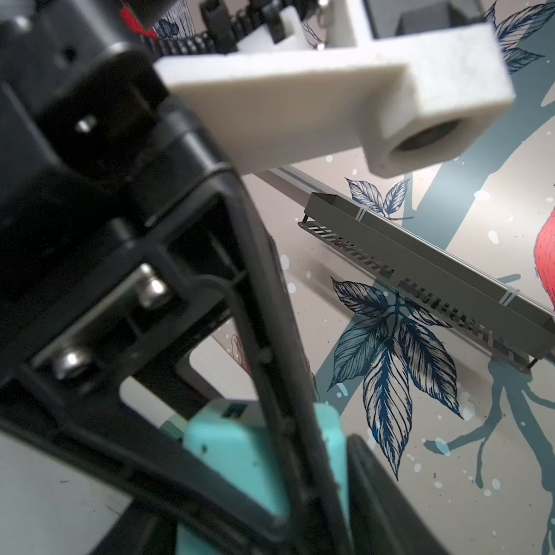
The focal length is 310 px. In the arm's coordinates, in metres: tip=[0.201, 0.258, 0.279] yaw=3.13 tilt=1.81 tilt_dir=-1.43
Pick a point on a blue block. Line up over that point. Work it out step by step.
Blue block: pixel (226, 436)
Spot straight below the gripper: (266, 450)
Error right in the picture ≈ -0.016 m
Error up in the picture ≈ -0.012 m (measured in the arm's xy plane; from this camera angle, the point appears above the landing spot)
Picture right, in the arm's axes = (cos(yaw), sin(yaw)) = (cos(3.13), sin(3.13)) = (-1.000, 0.012)
Picture up, in the arm's axes = (-sin(yaw), cos(yaw)) = (-0.012, -1.000)
Move = error right × picture right + error up × picture up = -0.016 × (-1.000, 0.012) + (-0.012) × (-0.012, -1.000) = (0.016, 0.012) m
New position = tip + move = (0.201, 0.258) + (0.016, 0.012) = (0.217, 0.270) m
Length of the move = √(0.016² + 0.012²) = 0.02000 m
Lined up before the move (within 0.02 m)? 0.02000 ≥ 0.02, so no
